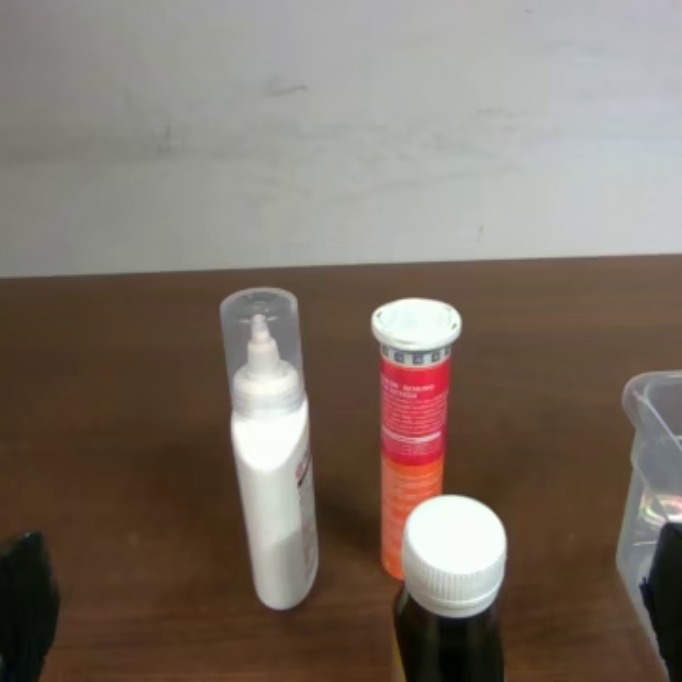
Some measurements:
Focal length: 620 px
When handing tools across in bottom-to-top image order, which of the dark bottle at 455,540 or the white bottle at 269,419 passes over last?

the white bottle

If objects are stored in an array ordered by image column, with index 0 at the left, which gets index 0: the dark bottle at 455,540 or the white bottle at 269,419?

the white bottle

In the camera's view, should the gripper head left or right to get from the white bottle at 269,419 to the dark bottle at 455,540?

right

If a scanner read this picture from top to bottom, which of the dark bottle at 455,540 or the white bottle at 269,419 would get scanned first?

the white bottle

